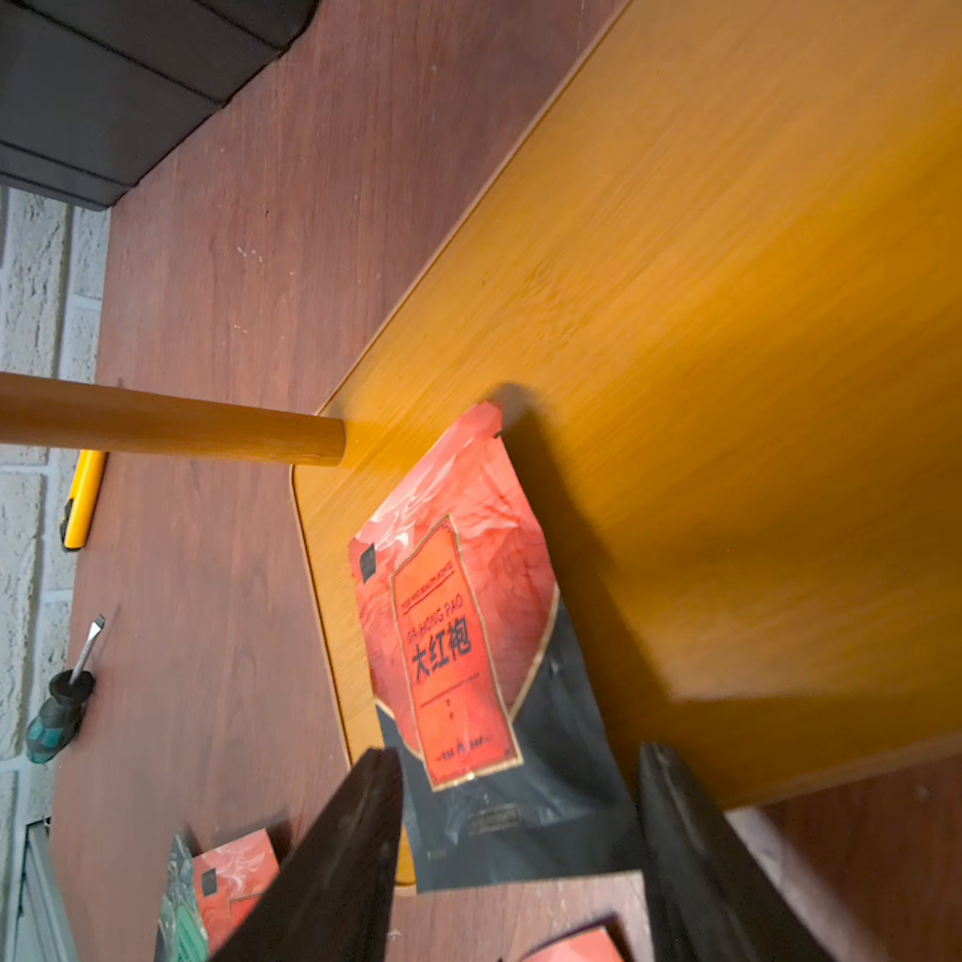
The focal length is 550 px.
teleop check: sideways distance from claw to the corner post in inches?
Left: 4.0 in.
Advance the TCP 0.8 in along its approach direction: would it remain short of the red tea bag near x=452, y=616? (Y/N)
Y.
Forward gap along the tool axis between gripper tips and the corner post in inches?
2.4 in.
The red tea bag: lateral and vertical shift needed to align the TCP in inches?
Left: 0.7 in, up: 0.2 in.
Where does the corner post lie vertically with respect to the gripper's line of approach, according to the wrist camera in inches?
Up: 1.6 in.
